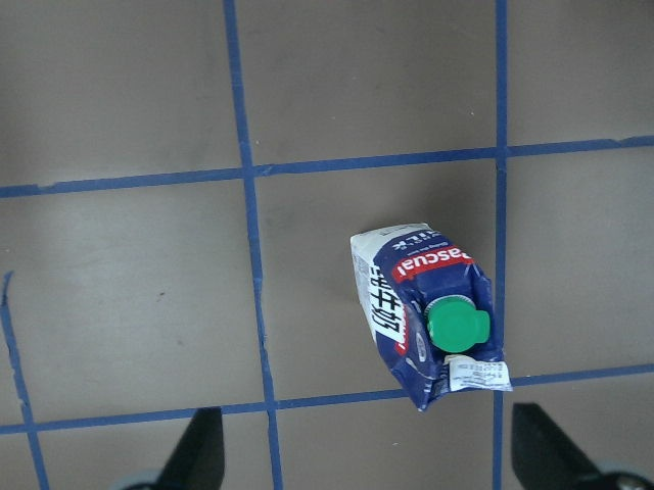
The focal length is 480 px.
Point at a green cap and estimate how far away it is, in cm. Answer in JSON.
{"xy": [457, 326], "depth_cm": 27.4}
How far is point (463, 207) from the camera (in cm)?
45.6
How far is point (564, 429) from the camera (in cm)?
51.3
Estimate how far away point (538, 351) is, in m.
0.492
